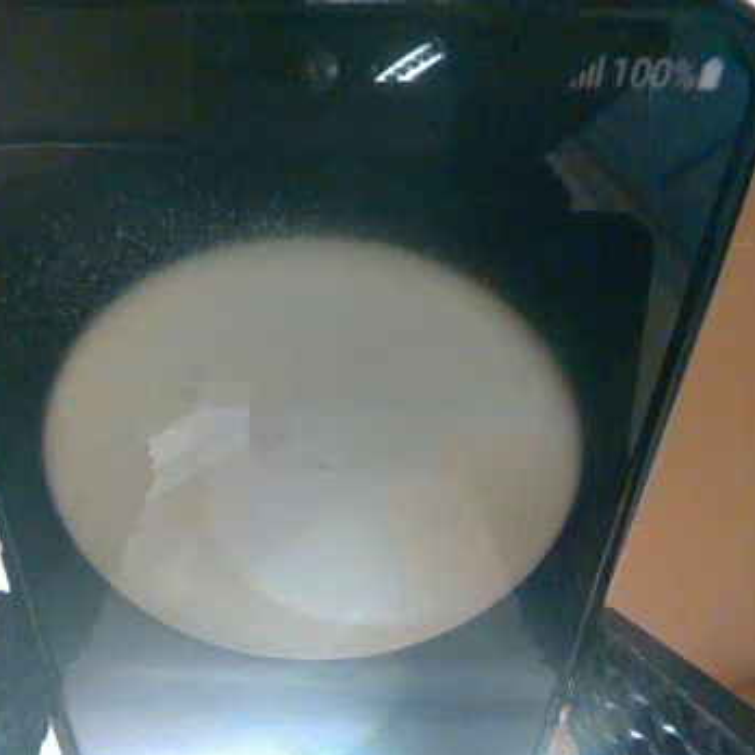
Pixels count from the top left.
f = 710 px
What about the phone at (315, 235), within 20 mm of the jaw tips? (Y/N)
N
